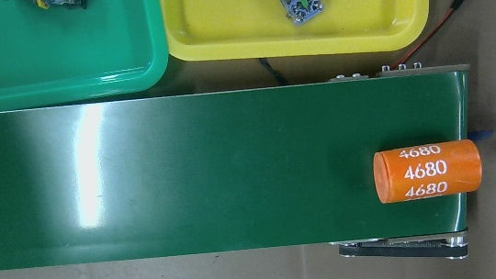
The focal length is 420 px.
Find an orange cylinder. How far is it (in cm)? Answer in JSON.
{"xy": [431, 170], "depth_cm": 35.9}
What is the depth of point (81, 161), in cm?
38.6
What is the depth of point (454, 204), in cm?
40.3
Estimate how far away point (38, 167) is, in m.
0.386
